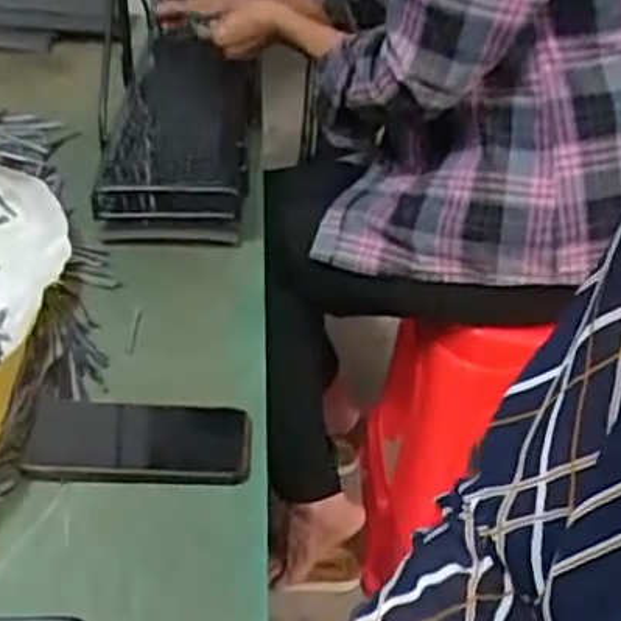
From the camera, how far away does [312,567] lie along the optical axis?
1.265m

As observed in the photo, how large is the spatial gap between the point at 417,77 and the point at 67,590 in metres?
0.638

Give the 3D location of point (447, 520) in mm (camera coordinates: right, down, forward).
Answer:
(63, 97, 402)

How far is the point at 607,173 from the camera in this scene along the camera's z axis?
3.142 ft

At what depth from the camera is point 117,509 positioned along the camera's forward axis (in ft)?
2.016

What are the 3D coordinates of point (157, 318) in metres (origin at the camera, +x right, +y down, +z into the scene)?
(-0.141, 0.007, 0.812)

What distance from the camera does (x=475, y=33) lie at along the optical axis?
91.8cm

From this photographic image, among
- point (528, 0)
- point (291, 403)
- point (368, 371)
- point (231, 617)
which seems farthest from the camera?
point (368, 371)

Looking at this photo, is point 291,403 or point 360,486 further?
point 360,486

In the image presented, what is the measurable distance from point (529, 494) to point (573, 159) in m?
0.662

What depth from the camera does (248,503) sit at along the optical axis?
0.619 meters

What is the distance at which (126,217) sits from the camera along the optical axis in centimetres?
92.4

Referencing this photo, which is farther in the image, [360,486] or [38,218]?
[360,486]

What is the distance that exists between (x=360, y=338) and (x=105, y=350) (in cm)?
63.8

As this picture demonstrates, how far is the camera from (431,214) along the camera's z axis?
3.338 ft

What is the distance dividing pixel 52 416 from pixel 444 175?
0.543 m

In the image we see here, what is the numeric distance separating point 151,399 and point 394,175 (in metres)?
0.524

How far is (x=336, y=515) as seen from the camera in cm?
123.8

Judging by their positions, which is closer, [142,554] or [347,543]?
[142,554]

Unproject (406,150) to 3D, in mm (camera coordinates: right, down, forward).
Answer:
(119, -197, 1093)

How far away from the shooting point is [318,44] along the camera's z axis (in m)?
1.277

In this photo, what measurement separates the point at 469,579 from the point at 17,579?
31.6cm

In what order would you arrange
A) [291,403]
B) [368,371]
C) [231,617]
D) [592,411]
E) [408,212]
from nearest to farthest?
1. [592,411]
2. [231,617]
3. [408,212]
4. [291,403]
5. [368,371]
